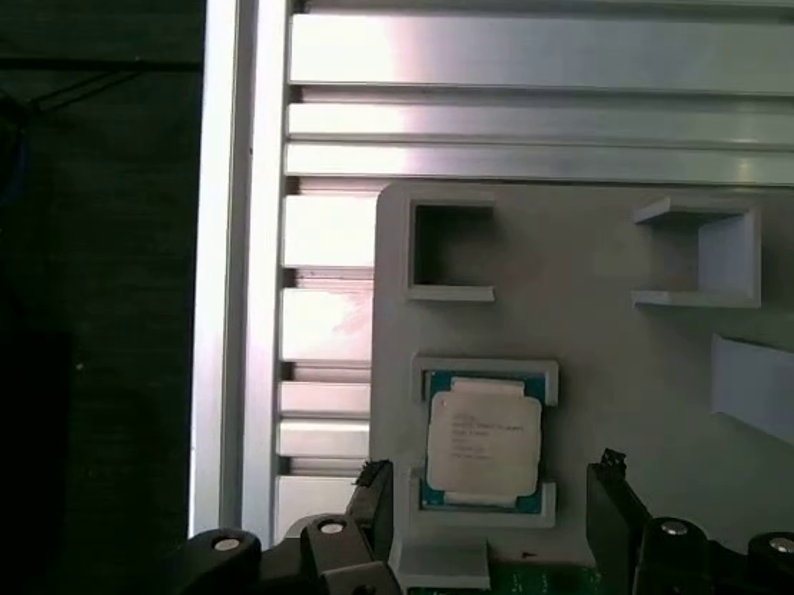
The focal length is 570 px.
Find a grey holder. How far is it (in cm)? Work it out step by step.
Position in the image: (723, 229)
Endpoints: (696, 198), (696, 306)
Size in pixels = 306 - 198 = 108 px
True size: about 3.8 cm
Distance = focal length * true size / size in pixels = 570 * 3.8 / 108 = 20.1 cm
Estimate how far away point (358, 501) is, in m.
0.122
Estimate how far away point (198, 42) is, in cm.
109.5
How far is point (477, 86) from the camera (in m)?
0.244
